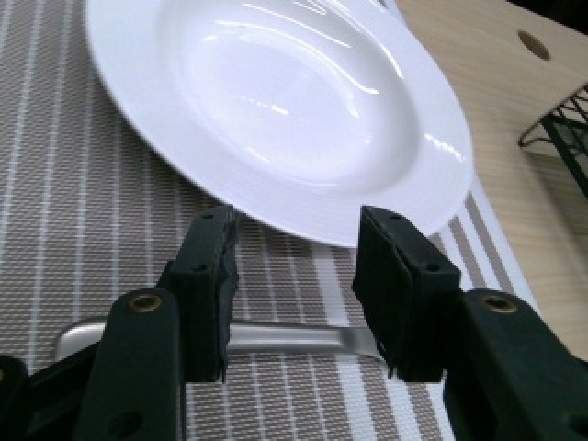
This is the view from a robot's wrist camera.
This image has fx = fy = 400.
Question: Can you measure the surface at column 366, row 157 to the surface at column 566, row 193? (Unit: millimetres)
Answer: 210mm.

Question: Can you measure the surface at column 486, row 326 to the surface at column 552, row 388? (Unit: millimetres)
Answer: 13mm.

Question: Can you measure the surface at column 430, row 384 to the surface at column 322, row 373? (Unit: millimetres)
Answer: 57mm.

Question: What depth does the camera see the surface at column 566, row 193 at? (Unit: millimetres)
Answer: 337mm.

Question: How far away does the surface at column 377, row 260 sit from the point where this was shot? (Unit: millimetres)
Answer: 92mm.

